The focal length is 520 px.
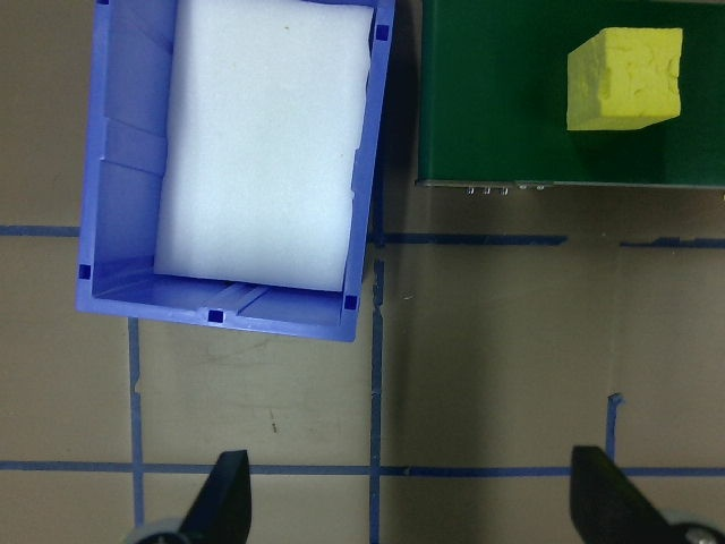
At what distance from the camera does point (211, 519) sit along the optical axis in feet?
0.359

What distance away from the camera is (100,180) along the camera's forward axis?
368mm

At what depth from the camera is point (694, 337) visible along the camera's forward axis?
51.9 cm

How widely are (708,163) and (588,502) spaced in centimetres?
39.9

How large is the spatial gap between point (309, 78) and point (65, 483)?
47.5 centimetres

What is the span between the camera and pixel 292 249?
1.553ft

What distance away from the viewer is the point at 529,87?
0.424m

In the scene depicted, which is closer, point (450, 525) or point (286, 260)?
point (286, 260)

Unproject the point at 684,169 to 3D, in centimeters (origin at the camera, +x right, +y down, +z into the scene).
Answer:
(26.0, -8.4, 42.8)

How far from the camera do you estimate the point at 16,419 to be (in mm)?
532

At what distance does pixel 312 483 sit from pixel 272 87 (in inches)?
15.24

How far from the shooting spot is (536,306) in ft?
1.691

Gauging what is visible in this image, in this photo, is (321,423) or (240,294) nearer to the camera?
(240,294)

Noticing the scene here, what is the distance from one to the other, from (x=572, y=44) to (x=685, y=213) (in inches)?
8.21

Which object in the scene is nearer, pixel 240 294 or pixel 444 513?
pixel 240 294

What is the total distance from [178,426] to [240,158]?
27.8cm

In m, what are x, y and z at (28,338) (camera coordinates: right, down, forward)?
(-0.338, 0.066, 0.522)

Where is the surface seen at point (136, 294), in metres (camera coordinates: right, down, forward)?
(-0.177, 0.017, 0.403)

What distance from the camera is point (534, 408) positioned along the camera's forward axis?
1.731ft

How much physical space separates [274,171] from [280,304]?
12.1cm

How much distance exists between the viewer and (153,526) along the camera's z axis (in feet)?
1.750
